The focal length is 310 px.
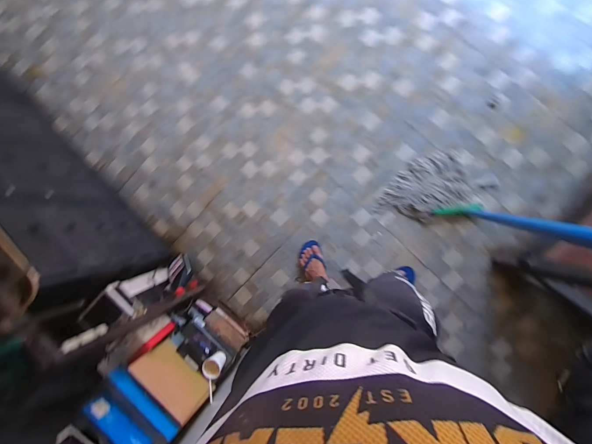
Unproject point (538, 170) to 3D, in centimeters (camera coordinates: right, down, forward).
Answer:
(97.3, -21.0, 134.5)

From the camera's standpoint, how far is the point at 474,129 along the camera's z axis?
1384 millimetres

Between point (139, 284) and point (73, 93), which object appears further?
point (73, 93)

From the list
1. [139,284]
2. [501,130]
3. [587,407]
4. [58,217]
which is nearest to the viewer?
[587,407]

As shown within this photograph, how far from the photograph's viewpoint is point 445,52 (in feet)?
4.521

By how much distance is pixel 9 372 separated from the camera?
606 millimetres

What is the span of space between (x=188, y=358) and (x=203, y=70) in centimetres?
127.2

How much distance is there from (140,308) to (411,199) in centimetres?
116.0

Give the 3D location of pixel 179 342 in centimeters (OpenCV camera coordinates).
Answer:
(-46.1, 47.1, 120.2)

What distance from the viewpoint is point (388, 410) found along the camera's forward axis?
0.252 meters

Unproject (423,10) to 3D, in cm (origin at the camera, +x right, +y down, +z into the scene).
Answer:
(53.2, -89.6, 136.8)

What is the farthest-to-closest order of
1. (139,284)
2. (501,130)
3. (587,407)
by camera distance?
(501,130) > (139,284) > (587,407)

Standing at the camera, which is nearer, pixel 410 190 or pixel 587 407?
pixel 587 407

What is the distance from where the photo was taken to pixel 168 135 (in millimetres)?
1499

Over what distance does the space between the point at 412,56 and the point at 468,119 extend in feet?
1.173

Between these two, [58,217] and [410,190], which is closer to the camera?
[58,217]

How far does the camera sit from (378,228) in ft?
4.620

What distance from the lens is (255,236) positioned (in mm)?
1456

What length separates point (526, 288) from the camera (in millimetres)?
1340

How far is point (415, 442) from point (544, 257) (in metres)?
1.273

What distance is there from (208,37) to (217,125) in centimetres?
42.2

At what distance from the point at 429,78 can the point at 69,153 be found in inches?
64.85

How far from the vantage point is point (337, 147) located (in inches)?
55.38
